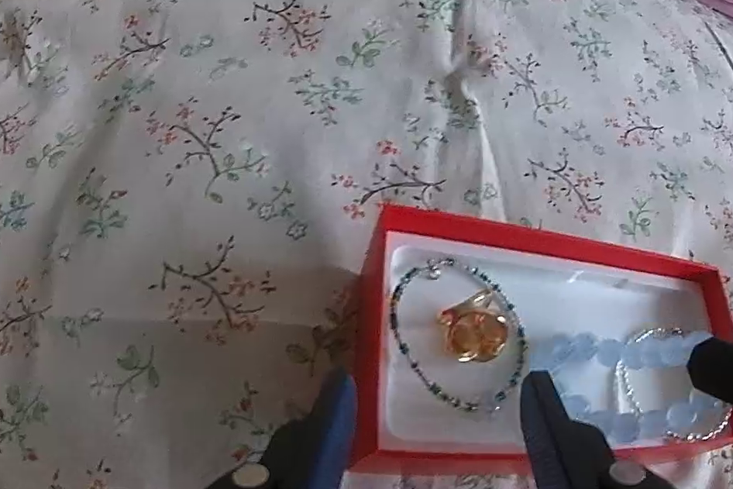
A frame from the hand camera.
For a 0.06 meters opening, is the gold charm at <478, 332> narrow enough? Return JSON.
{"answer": true}

Now find how far the flowery bedsheet at <104, 234> is from the red box at <375, 457>. Give it in m. Return JSON.
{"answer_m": 0.170}

Looking at this photo, what's the depth of the flowery bedsheet at <104, 234> in m? Return JSON.
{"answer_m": 0.193}

